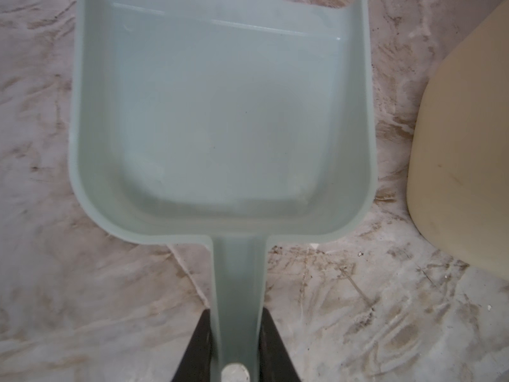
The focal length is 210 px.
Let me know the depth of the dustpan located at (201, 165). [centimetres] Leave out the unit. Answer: 10.9
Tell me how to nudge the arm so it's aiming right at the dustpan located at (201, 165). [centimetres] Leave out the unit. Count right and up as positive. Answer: -1.4, 5.4
